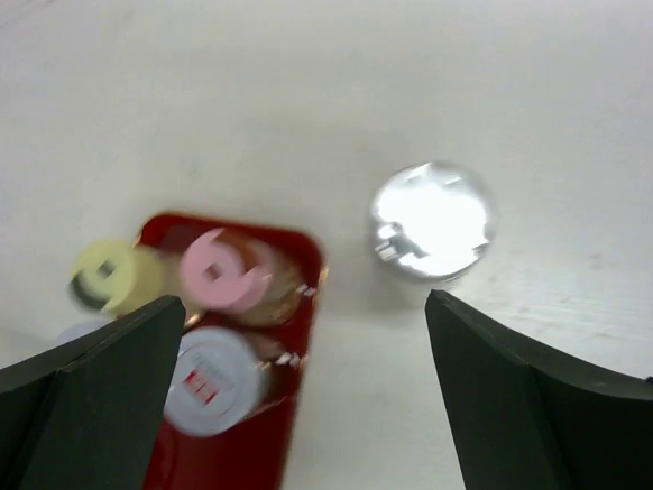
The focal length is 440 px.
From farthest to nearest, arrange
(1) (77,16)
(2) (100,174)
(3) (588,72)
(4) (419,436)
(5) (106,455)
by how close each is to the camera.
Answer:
(1) (77,16), (2) (100,174), (3) (588,72), (4) (419,436), (5) (106,455)

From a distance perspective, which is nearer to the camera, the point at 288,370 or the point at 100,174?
the point at 288,370

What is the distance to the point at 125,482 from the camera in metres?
0.10

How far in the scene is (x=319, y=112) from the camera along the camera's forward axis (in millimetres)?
398

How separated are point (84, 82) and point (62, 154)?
0.264 ft

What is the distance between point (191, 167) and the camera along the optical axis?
1.326ft

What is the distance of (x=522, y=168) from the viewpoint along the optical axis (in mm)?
359

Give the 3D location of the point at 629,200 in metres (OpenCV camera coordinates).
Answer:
(0.234, -0.035, 0.341)

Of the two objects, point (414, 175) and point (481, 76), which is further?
point (481, 76)

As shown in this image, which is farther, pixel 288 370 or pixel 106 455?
pixel 288 370

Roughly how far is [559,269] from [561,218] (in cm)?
4.1

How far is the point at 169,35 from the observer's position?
444 mm

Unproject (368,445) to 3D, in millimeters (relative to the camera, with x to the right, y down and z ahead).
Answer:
(31, 150, 328)

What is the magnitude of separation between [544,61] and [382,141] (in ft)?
0.51

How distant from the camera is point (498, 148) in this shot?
366mm

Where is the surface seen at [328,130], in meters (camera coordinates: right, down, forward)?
(0.001, -0.101, 0.392)

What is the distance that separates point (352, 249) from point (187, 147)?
18.4cm

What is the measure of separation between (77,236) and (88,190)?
46 millimetres

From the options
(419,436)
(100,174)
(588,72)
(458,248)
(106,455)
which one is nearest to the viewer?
(106,455)

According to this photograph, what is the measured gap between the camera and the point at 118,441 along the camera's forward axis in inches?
3.97

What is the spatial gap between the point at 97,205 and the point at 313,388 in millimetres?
263

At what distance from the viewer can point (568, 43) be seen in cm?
37.9

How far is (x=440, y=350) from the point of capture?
0.439 feet
